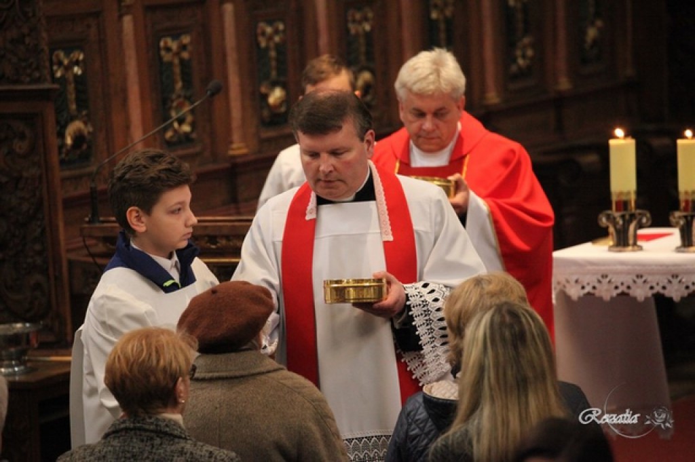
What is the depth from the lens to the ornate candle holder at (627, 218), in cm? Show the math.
Opposite edges: (623, 192), (623, 251)
Real span across the view ≈ 25.7 cm
Span in the image = 251 - 192 = 59 px
Focal length ≈ 2440 px
Distance from the camera = focal length × real span / span in the image = 2440 × 25.7 / 59 = 1062.8 cm
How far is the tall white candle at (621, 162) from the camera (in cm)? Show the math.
Opposite edges: (620, 128), (621, 193)
Real span across the view ≈ 28.1 cm
Span in the image = √((621 - 620)² + (193 - 128)²) = 65 px
Distance from the camera = focal length × real span / span in the image = 2440 × 28.1 / 65 = 1054.8 cm
